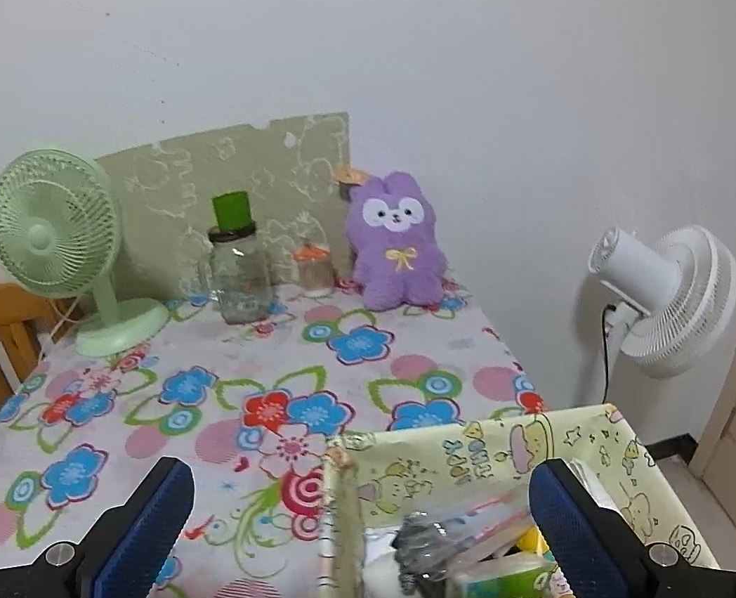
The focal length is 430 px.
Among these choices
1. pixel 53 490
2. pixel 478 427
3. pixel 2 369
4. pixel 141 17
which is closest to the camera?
pixel 478 427

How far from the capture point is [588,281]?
0.824m

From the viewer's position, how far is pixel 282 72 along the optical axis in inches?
24.43

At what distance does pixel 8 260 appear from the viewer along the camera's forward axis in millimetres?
458

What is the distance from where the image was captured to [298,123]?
65.9 cm

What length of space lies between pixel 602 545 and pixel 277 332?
1.817 feet

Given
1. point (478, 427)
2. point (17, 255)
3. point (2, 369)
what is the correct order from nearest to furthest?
1. point (478, 427)
2. point (17, 255)
3. point (2, 369)

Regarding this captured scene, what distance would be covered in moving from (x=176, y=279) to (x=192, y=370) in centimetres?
28.7

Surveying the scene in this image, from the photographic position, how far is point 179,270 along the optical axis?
2.404 feet

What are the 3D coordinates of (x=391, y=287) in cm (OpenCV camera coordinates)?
(3.4, -1.6, 61.9)

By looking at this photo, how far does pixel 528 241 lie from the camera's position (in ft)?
2.547

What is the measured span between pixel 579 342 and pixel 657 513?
765 millimetres

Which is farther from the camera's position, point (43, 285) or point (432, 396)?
point (43, 285)

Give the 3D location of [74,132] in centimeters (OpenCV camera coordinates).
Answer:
(-51.6, -31.2, 60.1)

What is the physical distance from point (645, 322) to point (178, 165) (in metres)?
0.854

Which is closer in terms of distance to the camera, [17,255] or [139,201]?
[17,255]

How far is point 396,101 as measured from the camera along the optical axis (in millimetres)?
658

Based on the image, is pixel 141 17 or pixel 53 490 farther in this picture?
pixel 141 17

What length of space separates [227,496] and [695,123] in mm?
1071

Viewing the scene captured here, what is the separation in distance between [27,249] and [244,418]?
1.249ft

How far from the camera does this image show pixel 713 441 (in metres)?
0.975

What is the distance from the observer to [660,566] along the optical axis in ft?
0.190

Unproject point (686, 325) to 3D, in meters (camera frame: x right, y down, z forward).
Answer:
(0.506, 0.028, 0.552)
